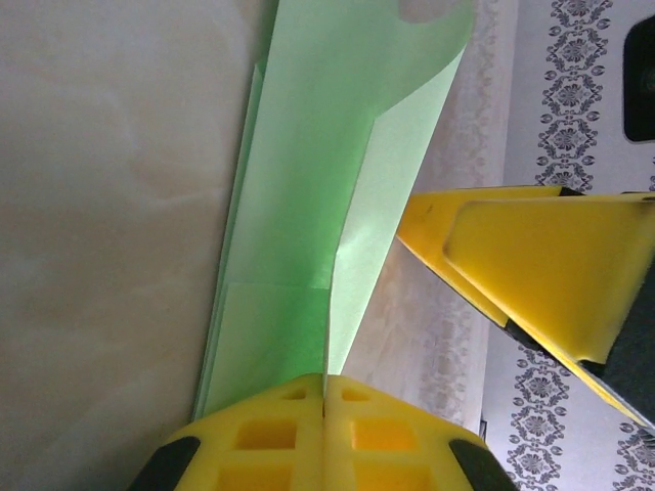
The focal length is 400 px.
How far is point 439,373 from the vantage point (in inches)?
10.94

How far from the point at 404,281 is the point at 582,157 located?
49.0 cm

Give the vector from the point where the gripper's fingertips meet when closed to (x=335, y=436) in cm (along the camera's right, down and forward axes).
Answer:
(0.1, -0.4, -3.0)

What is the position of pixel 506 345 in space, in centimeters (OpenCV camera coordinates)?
(27.6, 14.3, 59.6)

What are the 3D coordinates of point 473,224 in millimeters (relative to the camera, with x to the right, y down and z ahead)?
(35, -6, 91)

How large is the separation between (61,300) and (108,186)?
0.017 metres

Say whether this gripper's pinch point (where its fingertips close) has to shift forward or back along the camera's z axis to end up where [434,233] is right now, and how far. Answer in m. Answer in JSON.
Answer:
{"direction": "forward", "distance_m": 0.051}

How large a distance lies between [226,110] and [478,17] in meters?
0.291

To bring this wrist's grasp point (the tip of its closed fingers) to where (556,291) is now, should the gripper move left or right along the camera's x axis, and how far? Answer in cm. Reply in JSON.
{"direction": "right", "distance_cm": 4.6}

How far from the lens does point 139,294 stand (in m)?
0.066

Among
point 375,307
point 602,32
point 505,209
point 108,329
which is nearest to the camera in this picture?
point 108,329

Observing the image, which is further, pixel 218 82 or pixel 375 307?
pixel 375 307

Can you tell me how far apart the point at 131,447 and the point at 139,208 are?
0.040 meters

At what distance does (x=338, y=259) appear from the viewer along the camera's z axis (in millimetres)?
98

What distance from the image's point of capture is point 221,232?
0.081 m

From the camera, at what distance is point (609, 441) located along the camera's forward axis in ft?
1.797

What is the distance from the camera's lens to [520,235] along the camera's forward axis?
0.085m

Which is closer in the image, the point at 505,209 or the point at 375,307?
the point at 505,209

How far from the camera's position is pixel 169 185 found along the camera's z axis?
6.9 cm

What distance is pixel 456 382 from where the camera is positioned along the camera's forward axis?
0.347 meters

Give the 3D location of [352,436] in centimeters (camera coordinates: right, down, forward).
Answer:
(0.5, 3.1, 6.6)

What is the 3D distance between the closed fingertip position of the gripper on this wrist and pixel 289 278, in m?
0.029

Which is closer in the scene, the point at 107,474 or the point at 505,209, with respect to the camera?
the point at 107,474

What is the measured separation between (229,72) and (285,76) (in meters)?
0.015

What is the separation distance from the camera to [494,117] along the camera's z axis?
407mm

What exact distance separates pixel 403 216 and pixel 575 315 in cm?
7.6

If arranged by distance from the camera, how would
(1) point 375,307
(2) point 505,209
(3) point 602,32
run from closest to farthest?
(2) point 505,209
(1) point 375,307
(3) point 602,32
